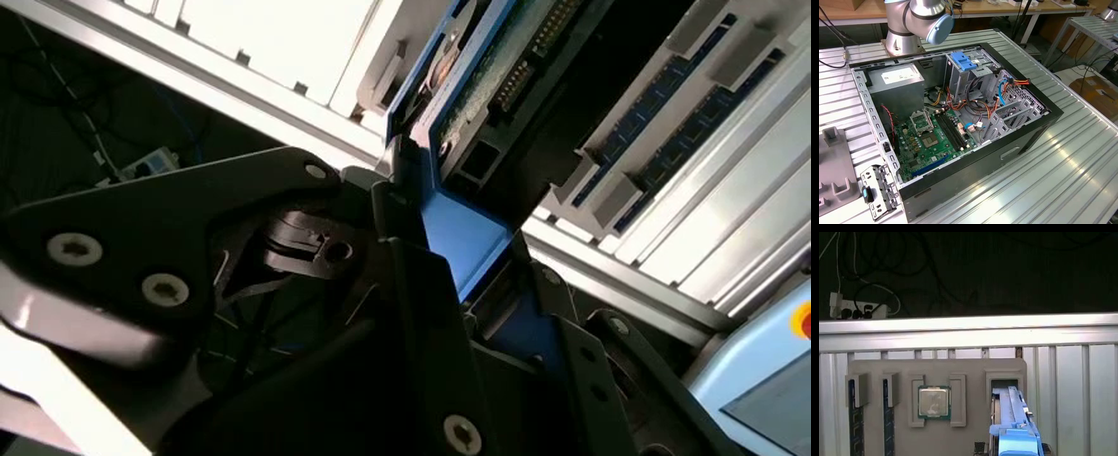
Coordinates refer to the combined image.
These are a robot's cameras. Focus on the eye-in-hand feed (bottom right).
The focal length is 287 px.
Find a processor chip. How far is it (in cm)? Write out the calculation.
Position in the image: (933, 401)
Edges: (917, 402), (950, 402)
Apparent size = 950 − 917 = 33 px
True size ≈ 3.6 cm
Depth = focal length × true size / apparent size = 287 × 3.6 / 33 = 31.3 cm
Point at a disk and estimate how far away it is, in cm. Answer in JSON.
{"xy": [1011, 410], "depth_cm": 19.4}
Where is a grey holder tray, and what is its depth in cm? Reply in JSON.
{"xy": [961, 445], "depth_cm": 33.4}
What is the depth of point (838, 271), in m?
1.165
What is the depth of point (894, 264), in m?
1.162
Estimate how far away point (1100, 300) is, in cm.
118.7
